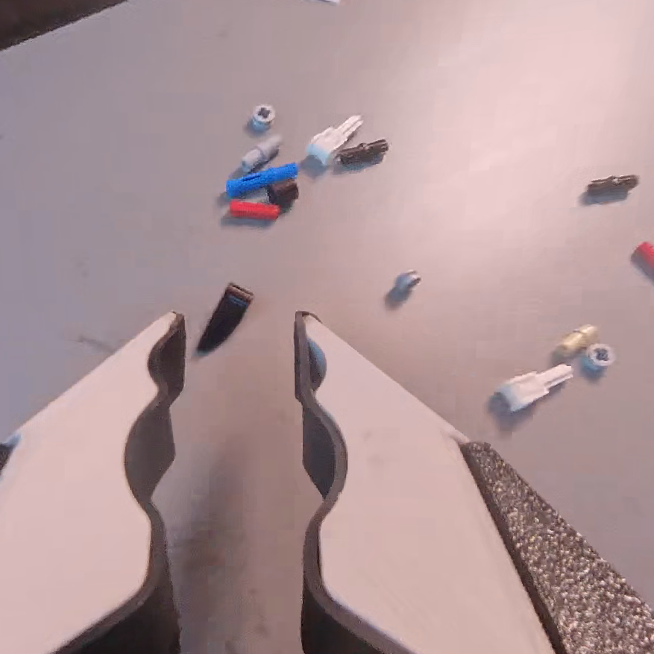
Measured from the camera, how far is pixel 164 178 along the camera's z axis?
0.196 m

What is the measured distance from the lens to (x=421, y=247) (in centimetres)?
20.3

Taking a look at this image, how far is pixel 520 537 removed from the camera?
3.19 inches

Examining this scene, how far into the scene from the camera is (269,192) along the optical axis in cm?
19.8

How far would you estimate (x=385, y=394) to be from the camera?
0.357 feet

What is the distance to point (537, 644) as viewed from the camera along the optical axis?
0.067m
